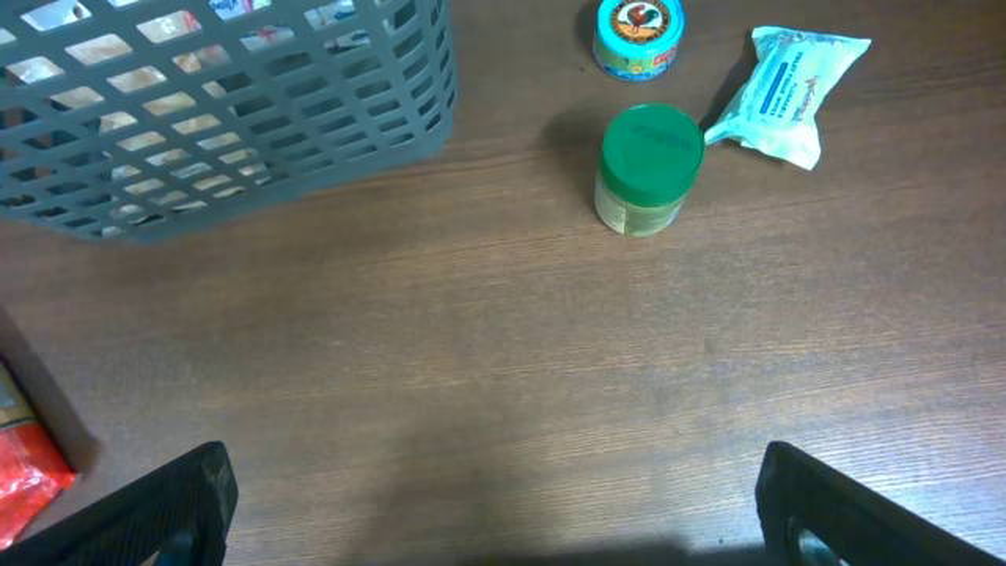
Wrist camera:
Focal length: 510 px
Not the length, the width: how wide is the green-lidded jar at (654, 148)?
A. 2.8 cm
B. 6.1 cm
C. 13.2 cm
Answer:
B. 6.1 cm
